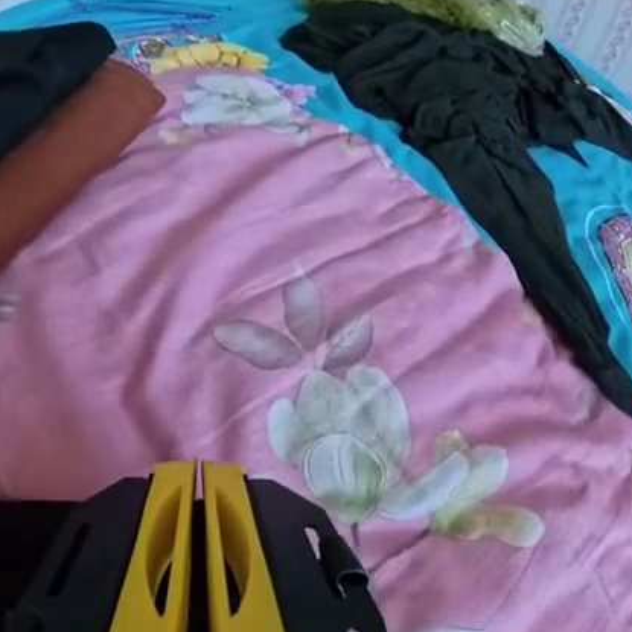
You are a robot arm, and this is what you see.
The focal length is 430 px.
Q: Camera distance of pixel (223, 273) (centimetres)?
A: 28.2 cm.
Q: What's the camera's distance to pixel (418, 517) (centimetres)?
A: 21.8 cm.
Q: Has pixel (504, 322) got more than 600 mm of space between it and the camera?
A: No.
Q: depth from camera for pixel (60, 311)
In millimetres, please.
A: 245 mm.
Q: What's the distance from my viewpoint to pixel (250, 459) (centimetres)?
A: 21.7 cm.
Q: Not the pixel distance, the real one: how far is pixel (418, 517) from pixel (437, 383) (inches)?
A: 3.4 in.
